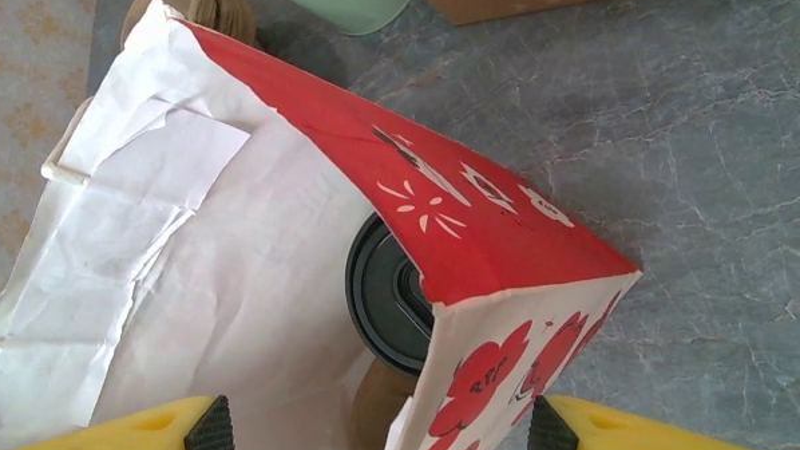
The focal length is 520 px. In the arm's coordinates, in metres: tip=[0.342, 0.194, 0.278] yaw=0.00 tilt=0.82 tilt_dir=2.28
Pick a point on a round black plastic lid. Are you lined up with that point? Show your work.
Round black plastic lid: pixel (385, 293)
Going straight down, the gripper lands at: (414, 406)
Offset right in the picture ≈ -0.078 m
Offset up in the picture ≈ 0.022 m
Picture right, in the arm's axes = (cos(yaw), sin(yaw)) = (cos(0.00), sin(0.00)) = (1.000, 0.000)
Picture up, in the arm's axes = (-sin(yaw), cos(yaw)) = (0.000, 1.000)
Move = offset right · picture right + offset up · picture up = -0.078 · (1.000, 0.000) + 0.022 · (0.000, 1.000) = (-0.078, 0.022) m
Goal = tip + move = (0.342, 0.194) + (-0.078, 0.022) = (0.264, 0.216) m
Distance to move = √((-0.078)² + 0.022²) = 0.081 m
Lined up (within 0.02 m)? 0.081 ≥ 0.02, so no
